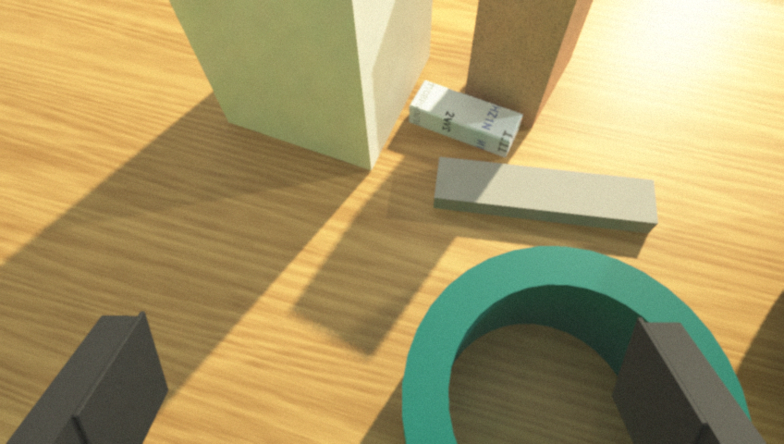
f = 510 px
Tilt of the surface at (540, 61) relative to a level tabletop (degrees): 90
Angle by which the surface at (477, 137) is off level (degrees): 90
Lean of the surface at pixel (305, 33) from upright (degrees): 0
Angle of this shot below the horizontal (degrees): 63
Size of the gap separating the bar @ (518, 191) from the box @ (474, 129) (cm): 1.0
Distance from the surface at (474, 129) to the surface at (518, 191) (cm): 3.8
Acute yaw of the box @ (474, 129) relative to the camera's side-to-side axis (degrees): 26
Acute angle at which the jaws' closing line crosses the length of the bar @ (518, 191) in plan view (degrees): 8
